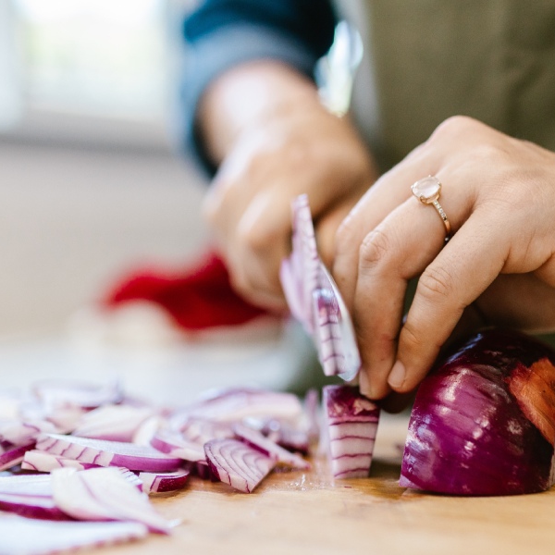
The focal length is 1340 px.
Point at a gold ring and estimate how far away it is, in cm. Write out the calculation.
Position in the image: (432, 198)
Edge pixels: (422, 178), (450, 238)
Apparent size = √((450 − 422)² + (238 − 178)²) = 66 px
Actual size ≈ 1.9 cm
Depth = focal length × actual size ÷ apparent size = 1340 × 1.9 ÷ 66 = 38.6 cm
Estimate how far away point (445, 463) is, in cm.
35.9
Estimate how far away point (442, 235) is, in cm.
38.0
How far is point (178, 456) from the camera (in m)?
0.391
